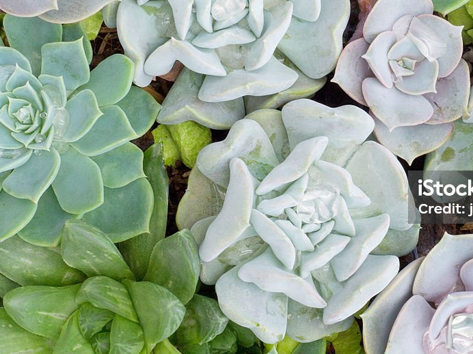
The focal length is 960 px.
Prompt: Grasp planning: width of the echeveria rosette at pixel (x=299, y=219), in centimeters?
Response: Roughly 9.9 cm.

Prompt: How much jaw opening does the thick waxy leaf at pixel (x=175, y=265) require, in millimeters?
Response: Roughly 21 mm.

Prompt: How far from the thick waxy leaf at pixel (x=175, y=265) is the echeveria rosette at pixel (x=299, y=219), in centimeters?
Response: Roughly 5.4 cm.

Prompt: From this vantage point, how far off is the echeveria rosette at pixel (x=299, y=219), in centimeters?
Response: Roughly 40.2 cm.

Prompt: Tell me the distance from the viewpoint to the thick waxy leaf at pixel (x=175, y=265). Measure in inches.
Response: Roughly 15.7 in.

